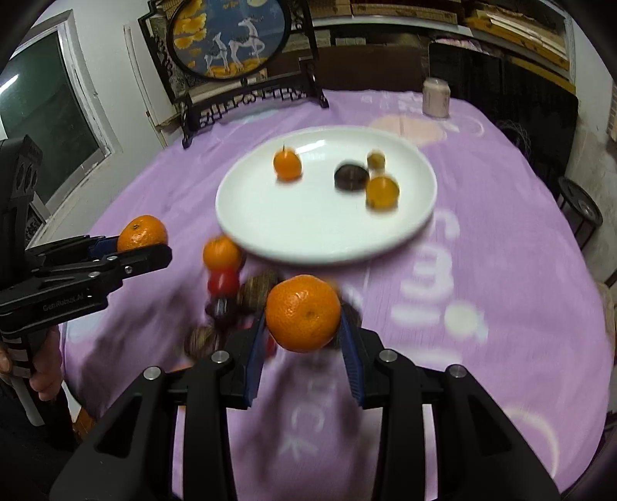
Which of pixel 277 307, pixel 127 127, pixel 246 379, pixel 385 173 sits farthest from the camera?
pixel 127 127

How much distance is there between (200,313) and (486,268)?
0.908ft

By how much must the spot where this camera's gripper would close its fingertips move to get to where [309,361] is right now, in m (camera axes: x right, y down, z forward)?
(0.001, 0.046, 0.036)

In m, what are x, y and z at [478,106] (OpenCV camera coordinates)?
(2.002, -1.690, 1.795)

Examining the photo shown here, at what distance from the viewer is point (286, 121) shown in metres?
0.471

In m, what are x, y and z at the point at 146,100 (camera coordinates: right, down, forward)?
(-0.990, -0.942, 0.992)

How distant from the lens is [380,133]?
11.90 inches

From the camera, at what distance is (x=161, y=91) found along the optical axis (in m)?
1.059

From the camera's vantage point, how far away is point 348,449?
115mm

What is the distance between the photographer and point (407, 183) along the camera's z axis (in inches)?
10.05

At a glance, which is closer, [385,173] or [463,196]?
[463,196]

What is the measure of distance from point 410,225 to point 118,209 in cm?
53.0

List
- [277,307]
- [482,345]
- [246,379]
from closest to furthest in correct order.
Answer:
1. [246,379]
2. [277,307]
3. [482,345]

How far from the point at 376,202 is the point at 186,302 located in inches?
8.60

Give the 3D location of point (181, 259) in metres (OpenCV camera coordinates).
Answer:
(-0.146, 0.009, 0.250)

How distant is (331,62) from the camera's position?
0.919 metres

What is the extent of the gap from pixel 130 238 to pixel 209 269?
0.287 feet

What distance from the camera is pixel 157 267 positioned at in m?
0.143

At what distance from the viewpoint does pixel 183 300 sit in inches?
8.45

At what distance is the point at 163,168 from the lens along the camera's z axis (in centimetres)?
45.3

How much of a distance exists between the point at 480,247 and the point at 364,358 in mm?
198

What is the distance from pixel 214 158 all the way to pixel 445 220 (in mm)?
403

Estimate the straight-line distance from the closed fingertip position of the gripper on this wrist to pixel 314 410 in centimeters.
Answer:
7.6

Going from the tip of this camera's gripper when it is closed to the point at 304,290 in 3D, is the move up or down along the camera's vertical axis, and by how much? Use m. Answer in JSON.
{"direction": "up", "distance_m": 0.018}

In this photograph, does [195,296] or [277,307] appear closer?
[277,307]

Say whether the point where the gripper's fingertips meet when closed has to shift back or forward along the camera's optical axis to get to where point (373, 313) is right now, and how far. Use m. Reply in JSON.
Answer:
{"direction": "forward", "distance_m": 0.052}

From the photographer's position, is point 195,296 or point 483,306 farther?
point 195,296
